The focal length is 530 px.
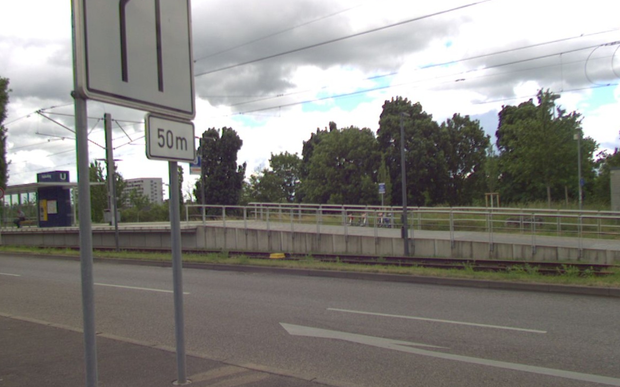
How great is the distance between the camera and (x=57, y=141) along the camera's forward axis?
2775cm

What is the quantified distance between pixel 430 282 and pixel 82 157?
8.55 m

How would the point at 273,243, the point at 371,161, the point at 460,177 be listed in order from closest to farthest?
the point at 273,243 → the point at 371,161 → the point at 460,177

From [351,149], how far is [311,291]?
3608 centimetres

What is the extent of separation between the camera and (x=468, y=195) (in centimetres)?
4843

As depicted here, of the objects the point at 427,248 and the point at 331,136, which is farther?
the point at 331,136

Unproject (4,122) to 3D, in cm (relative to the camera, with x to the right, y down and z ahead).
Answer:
(-1566, -357, 2640)

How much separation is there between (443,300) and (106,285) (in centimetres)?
701

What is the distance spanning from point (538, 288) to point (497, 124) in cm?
3885

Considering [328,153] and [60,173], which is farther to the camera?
[328,153]

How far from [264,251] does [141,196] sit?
3164cm

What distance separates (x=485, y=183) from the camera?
4281 cm

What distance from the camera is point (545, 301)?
8.60 m

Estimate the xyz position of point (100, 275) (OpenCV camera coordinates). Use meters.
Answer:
(-5.28, 2.02, 13.06)

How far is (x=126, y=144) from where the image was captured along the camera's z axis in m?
31.5

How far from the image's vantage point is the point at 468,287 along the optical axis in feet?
33.5

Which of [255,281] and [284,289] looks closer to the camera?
[284,289]

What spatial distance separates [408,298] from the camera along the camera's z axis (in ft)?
29.5

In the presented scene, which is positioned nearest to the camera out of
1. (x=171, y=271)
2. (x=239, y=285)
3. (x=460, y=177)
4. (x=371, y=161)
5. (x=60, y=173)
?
(x=239, y=285)

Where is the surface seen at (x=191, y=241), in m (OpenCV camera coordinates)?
(-5.40, 2.12, 24.00)

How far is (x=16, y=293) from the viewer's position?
10384 millimetres

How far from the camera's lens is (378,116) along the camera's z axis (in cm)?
4704

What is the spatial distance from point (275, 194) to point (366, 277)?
30.8m
